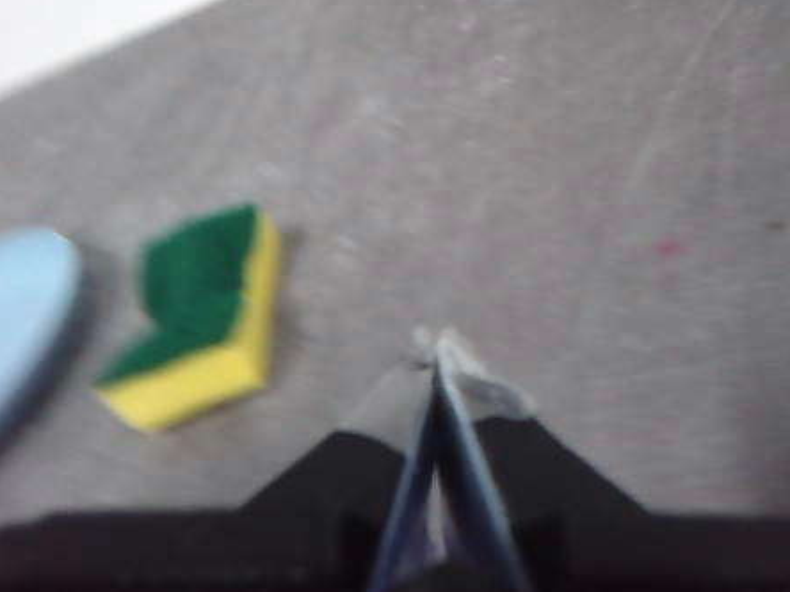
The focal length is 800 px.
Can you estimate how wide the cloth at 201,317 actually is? 64 mm.
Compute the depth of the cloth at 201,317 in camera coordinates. 338 mm.
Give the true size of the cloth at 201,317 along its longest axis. 110 mm.
